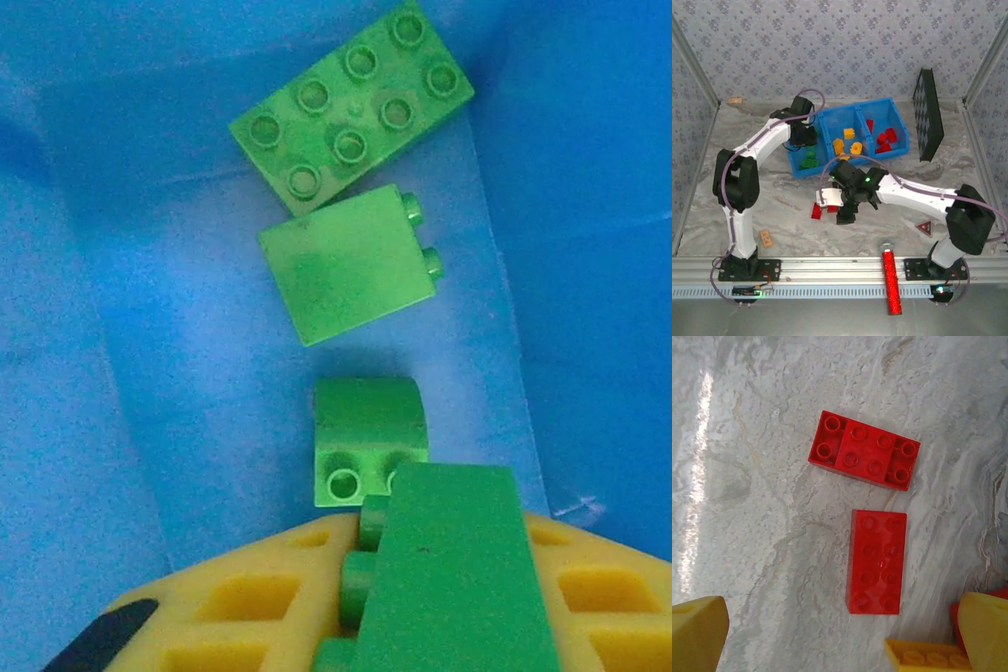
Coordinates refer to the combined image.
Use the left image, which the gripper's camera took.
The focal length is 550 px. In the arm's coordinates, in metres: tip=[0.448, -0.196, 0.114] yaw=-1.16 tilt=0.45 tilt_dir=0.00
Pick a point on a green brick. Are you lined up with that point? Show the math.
Green brick: pixel (446, 576)
Spot straight below the gripper: (382, 457)
Gap right in the picture ≈ -0.004 m
Gap up in the picture ≈ 0.009 m, ignoring height (the point only appears below the landing spot because of the viewpoint)
Picture right, in the arm's axes = (cos(yaw), sin(yaw)) = (cos(-1.16), sin(-1.16)) = (0.399, -0.917)
Picture up, in the arm's axes = (-sin(yaw), cos(yaw)) = (0.917, 0.399)
Move = gap right * picture right + gap up * picture up = -0.004 * (0.399, -0.917) + 0.009 * (0.917, 0.399) = (0.007, 0.007) m
Target = tip + move = (0.448, -0.196) + (0.007, 0.007) = (0.455, -0.189) m
Distance to move = sqrt(0.007^2 + 0.007^2) = 0.010 m
Lined up (within 0.02 m)? 0.010 < 0.02, so yes
